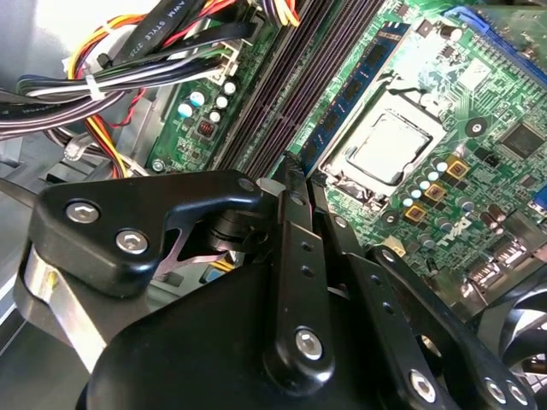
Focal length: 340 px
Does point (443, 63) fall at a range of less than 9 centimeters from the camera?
nope

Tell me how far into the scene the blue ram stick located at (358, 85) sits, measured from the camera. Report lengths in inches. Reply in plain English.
In this image, the depth of the blue ram stick located at (358, 85) is roughly 6.4 inches.

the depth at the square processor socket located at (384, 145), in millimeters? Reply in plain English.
In this image, the depth of the square processor socket located at (384, 145) is roughly 194 millimeters.

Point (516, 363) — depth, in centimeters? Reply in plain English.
In camera coordinates, point (516, 363) has a depth of 17.6 centimeters.

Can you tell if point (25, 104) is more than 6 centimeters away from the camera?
yep

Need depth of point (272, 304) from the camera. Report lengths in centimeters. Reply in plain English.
Along the camera's viewing axis, point (272, 304) is 7.1 centimeters out.

